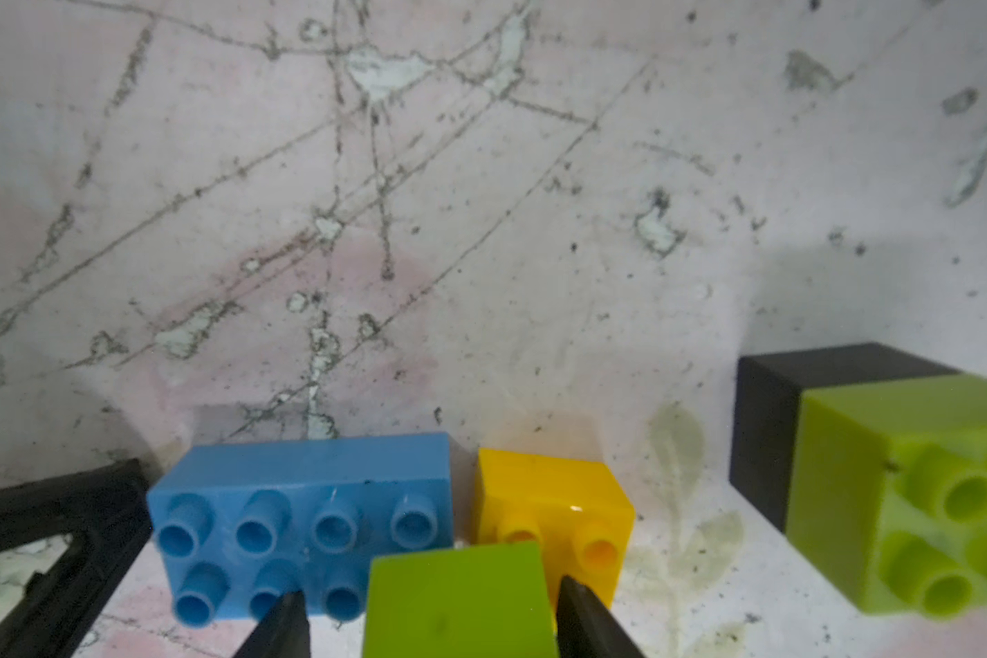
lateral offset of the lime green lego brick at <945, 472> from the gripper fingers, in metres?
Right: 0.075 metres
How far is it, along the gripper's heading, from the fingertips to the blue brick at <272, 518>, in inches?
0.3 inches
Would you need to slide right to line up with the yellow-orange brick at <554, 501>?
Yes
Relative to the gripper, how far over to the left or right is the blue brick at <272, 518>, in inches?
Left: 1.3 inches
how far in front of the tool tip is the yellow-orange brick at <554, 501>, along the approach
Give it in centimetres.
1.2 centimetres
